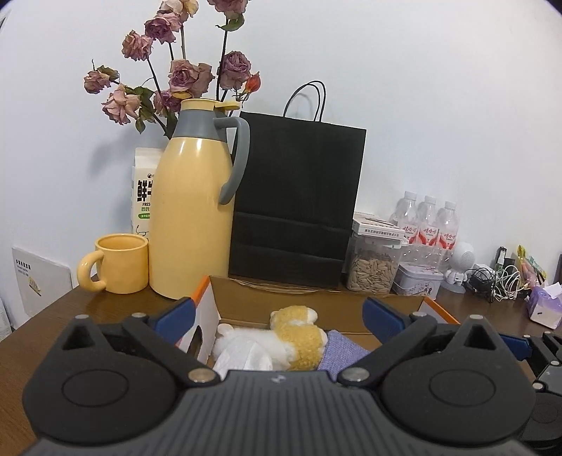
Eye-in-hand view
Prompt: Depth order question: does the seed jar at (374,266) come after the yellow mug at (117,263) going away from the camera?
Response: yes

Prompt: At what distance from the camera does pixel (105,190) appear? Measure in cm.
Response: 61.0 cm

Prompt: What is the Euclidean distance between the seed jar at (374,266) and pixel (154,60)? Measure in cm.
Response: 73.7 cm

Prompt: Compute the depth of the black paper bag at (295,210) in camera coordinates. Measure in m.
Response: 0.504 m

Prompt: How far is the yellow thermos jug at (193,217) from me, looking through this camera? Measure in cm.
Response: 36.0 cm

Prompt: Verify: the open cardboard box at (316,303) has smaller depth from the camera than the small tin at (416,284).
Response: yes

